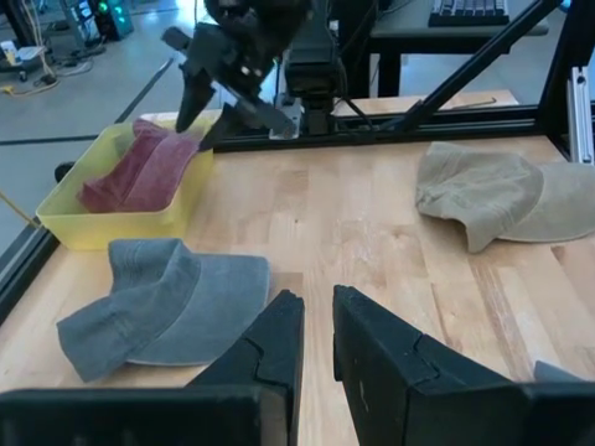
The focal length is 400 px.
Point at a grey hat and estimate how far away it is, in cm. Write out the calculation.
Location: (182, 304)
Edges: (70, 315), (269, 286)
Size in pixels = sqrt((269 - 70)^2 + (315 - 286)^2) = 201 px
Real size: about 19.4 cm
Distance from the camera = focal length * real size / size in pixels = 400 * 19.4 / 201 = 38.6 cm
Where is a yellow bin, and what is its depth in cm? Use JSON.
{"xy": [83, 229], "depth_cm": 51.4}
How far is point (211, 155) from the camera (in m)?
0.678
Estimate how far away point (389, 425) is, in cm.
6.7
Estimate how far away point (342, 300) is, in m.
0.095
